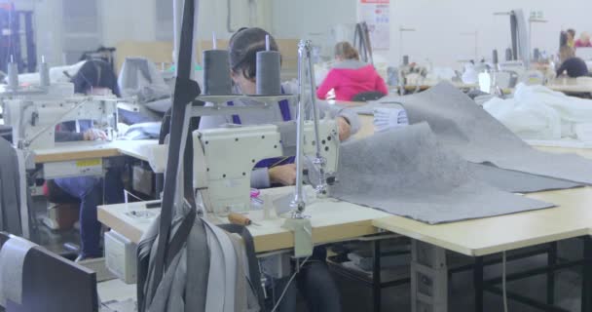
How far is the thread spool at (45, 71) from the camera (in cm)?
361.5
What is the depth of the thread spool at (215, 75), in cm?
163.1
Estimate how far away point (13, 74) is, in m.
3.557
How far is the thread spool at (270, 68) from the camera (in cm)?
179.7
